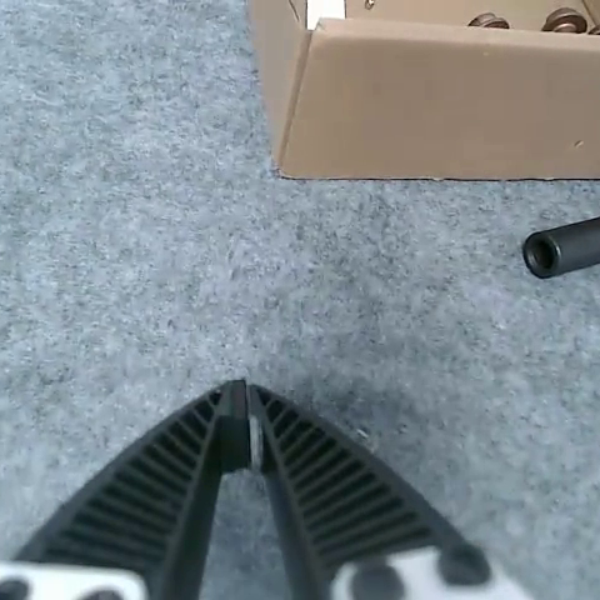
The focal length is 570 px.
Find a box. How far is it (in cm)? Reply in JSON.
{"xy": [484, 113], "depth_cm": 20.7}
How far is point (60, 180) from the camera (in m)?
0.207
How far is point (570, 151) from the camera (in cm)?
23.2
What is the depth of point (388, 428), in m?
0.185
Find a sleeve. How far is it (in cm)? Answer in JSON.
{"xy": [574, 245], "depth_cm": 21.5}
